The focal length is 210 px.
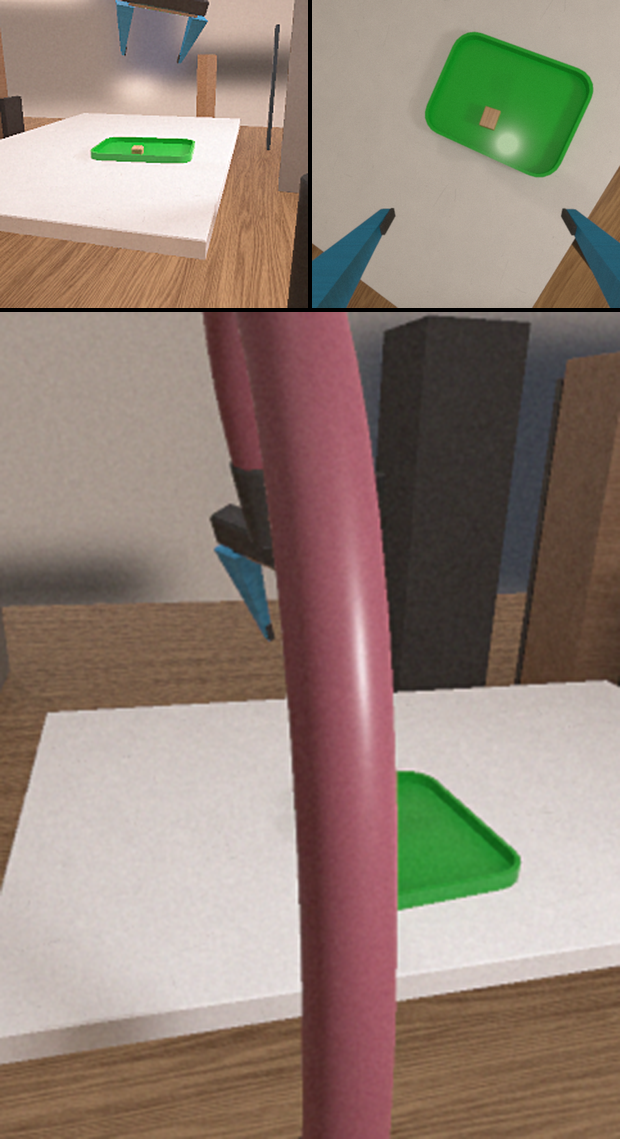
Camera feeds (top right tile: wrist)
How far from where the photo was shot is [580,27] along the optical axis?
339 mm

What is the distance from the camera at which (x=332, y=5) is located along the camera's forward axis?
43.6 cm

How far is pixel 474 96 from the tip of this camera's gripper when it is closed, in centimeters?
27.1

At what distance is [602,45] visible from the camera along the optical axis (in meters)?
0.331

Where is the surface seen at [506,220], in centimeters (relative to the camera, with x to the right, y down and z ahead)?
(6.9, 11.3, 35.5)

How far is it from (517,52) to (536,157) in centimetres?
17.9

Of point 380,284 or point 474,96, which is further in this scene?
point 380,284

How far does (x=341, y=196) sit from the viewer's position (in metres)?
0.419

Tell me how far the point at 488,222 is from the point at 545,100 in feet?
0.751

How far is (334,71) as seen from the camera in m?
0.431

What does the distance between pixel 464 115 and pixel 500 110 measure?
64 mm

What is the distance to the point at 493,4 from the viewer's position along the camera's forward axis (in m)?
0.370

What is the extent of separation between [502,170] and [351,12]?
42.6 cm

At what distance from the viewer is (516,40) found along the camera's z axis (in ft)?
1.181

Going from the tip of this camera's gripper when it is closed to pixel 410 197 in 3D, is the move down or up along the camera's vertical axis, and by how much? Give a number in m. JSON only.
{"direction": "down", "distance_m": 0.043}

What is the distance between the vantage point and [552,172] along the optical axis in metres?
0.325

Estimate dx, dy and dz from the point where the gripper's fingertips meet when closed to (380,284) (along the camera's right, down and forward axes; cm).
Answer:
(-16.6, 20.4, 26.1)

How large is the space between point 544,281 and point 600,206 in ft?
2.735

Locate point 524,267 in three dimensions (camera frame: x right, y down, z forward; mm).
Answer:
(98, 190, 347)

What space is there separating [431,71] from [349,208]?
1.000ft

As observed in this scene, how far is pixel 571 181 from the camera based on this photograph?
0.335 m

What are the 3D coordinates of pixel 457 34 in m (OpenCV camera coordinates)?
(-0.014, -0.216, 0.382)
